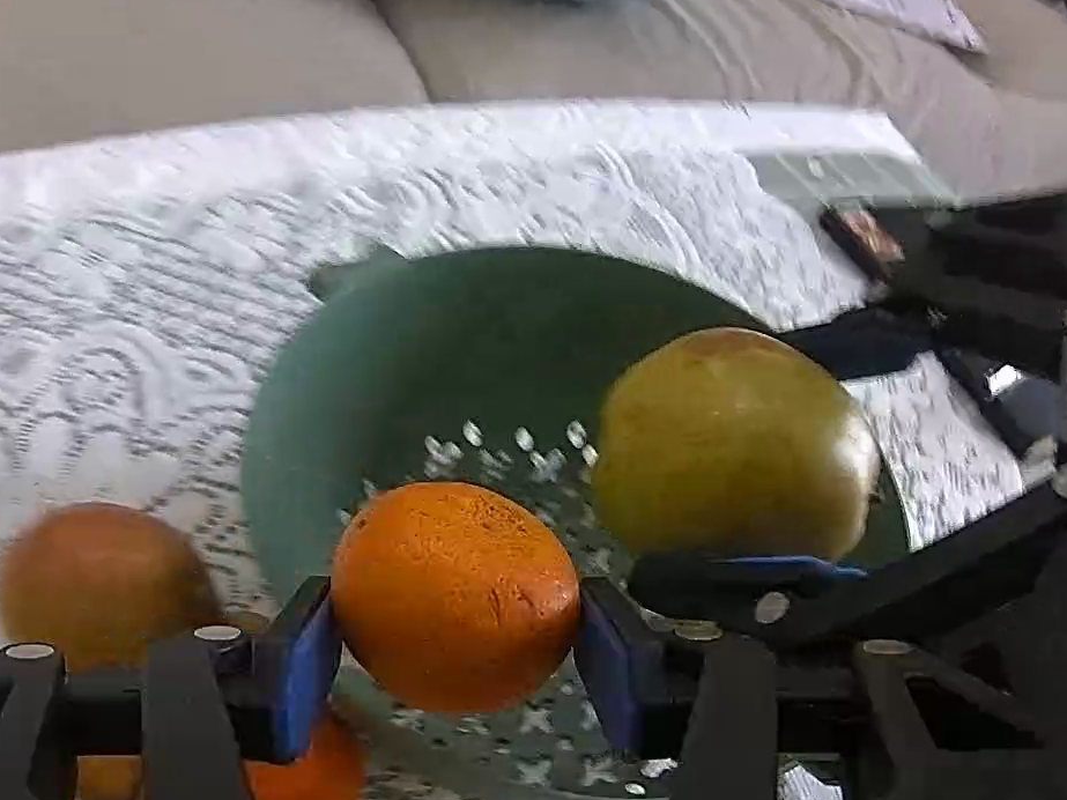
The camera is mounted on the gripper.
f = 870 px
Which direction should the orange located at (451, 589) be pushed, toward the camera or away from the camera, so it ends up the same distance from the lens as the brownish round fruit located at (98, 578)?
away from the camera
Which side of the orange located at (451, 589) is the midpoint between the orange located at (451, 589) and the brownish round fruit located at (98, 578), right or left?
left
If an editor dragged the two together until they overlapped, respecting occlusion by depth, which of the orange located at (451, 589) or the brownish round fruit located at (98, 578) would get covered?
the brownish round fruit
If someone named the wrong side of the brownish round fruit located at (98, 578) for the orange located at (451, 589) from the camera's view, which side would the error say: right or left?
left
